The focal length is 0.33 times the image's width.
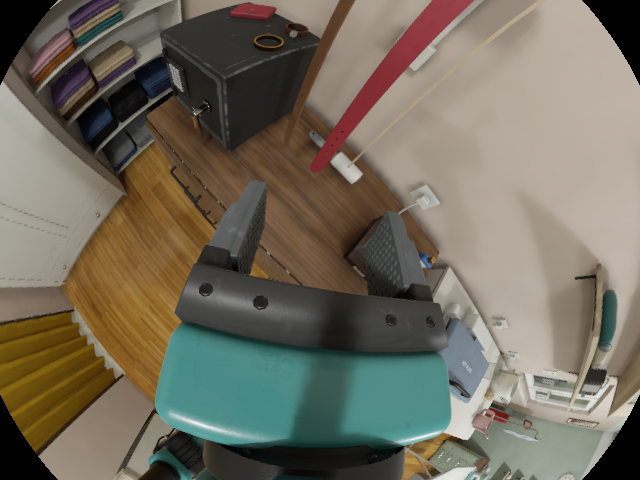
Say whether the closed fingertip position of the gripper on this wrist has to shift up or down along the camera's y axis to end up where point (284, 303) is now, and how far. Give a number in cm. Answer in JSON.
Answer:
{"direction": "down", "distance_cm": 3.2}

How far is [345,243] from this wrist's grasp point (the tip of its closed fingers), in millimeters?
528

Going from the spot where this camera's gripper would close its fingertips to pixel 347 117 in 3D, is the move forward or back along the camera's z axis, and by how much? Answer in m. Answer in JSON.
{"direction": "forward", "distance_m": 0.178}

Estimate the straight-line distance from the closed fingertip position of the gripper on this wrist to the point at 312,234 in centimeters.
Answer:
49.3

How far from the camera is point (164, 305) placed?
1142 millimetres

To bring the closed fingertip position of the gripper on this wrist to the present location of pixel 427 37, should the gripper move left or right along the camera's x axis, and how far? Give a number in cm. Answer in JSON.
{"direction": "right", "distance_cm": 11.7}

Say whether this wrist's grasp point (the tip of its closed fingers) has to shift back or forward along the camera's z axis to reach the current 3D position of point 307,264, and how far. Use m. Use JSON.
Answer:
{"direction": "forward", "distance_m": 0.475}

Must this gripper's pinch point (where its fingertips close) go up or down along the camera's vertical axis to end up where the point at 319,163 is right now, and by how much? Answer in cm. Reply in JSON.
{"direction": "up", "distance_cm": 16.2}

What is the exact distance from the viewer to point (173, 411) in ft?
0.11

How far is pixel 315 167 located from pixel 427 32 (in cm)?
38.3

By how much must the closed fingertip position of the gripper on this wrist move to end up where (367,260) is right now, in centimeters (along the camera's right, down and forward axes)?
(3.0, 2.6, 0.7)

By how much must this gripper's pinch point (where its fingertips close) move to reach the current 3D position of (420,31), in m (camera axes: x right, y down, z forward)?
(0.107, -0.212, 0.003)

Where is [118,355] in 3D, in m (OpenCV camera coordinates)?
(-1.515, 0.868, 0.924)

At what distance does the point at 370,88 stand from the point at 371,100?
23 millimetres

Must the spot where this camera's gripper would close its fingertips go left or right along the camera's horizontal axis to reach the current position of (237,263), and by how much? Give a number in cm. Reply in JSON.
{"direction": "left", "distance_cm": 3.4}

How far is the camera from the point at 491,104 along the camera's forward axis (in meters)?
0.30

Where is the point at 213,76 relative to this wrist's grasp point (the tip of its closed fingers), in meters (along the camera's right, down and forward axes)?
(-0.215, -0.315, 0.173)

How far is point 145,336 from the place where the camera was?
1048 mm

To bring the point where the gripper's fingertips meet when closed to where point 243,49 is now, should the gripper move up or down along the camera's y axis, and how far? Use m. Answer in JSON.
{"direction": "up", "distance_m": 0.401}
